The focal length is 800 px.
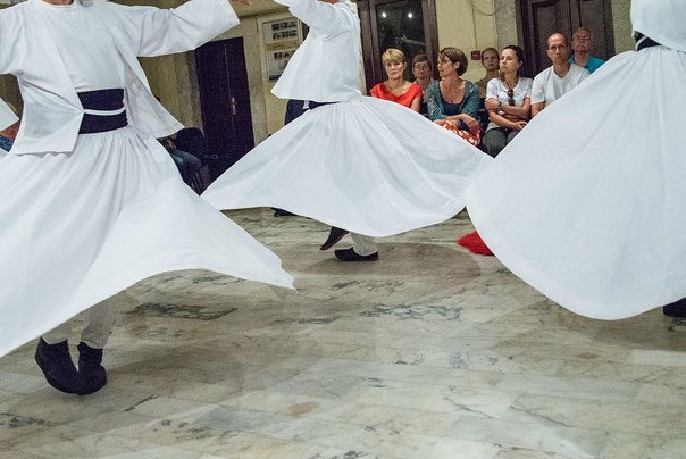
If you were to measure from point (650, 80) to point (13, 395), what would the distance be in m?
2.57

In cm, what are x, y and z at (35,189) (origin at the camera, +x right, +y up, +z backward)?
(-104, 14, -268)

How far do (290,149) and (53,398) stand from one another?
2.28 metres

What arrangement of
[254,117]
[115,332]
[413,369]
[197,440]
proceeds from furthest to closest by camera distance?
[254,117], [115,332], [413,369], [197,440]

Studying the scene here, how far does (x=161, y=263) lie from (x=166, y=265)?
0.07 ft

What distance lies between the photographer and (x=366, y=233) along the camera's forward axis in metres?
4.27

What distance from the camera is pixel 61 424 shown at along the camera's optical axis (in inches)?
103

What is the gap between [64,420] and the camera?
264 centimetres

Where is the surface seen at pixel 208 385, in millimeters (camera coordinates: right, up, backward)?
(-475, -547, -2853)

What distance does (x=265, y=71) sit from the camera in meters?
11.1

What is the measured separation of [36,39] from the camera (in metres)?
2.75

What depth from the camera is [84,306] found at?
2.38 meters

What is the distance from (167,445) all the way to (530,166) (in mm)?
1609

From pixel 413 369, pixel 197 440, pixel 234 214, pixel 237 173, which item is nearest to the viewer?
pixel 197 440

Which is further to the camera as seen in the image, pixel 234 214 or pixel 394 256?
pixel 234 214

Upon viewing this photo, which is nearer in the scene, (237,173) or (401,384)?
(401,384)

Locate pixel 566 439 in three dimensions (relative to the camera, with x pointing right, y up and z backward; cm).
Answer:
(58, -55, -216)

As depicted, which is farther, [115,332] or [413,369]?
[115,332]

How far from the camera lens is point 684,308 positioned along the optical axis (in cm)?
307

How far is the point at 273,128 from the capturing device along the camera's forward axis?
11.2 meters

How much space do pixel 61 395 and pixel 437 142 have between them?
2.63 meters

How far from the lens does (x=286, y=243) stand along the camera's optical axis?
18.7 feet

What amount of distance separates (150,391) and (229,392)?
31cm
